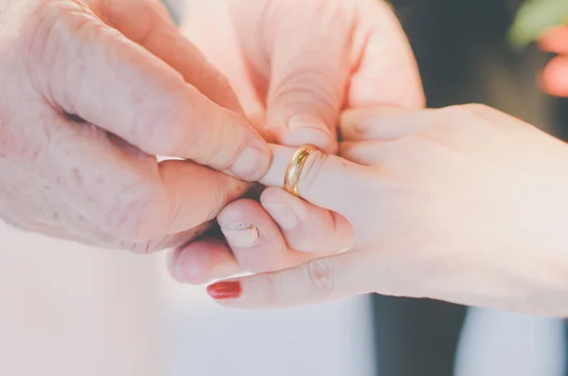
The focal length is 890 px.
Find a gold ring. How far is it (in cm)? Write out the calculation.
Position in the image: (297, 168)
Edges: (287, 191), (307, 145)
Span in pixels = sqrt((307 - 287)**2 + (191 - 145)**2) = 50 px
Real span ~ 1.9 cm
Depth = focal length * real span / span in pixels = 890 * 1.9 / 50 = 33.8 cm
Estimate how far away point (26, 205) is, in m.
0.33
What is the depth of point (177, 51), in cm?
34.0
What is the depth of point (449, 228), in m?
0.32
